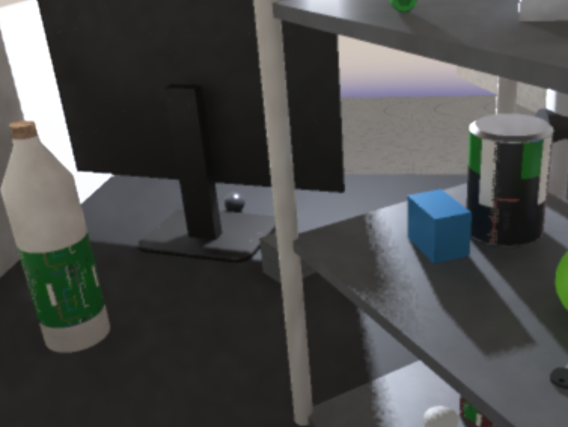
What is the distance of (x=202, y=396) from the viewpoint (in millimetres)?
817

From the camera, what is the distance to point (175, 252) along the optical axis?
1.152 meters

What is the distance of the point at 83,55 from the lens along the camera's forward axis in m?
1.147

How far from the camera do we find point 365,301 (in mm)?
544

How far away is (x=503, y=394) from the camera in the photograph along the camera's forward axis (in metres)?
0.426

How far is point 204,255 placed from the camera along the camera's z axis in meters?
1.132
